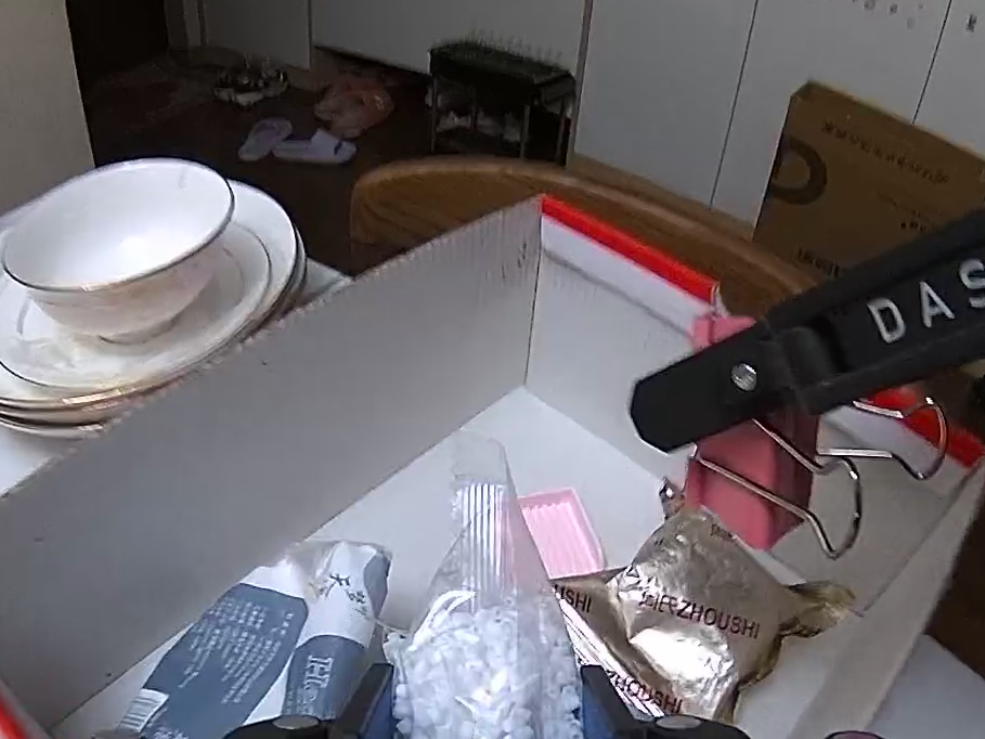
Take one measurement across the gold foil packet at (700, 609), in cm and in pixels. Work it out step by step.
Physical size ≈ 6.7 cm
Endpoints: (641, 547), (763, 676)
Apparent size = √((763 − 641)² + (676 − 547)²) = 178 px
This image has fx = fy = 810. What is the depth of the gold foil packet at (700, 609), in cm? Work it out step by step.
Distance from the camera = focal length × physical size ÷ apparent size = 810 × 6.7 ÷ 178 = 30.5 cm
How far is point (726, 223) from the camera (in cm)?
180.9
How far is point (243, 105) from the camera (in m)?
2.346
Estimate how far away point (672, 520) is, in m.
0.307
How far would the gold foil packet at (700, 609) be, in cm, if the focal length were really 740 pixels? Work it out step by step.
Distance from the camera = focal length × physical size ÷ apparent size = 740 × 6.7 ÷ 178 = 27.9 cm
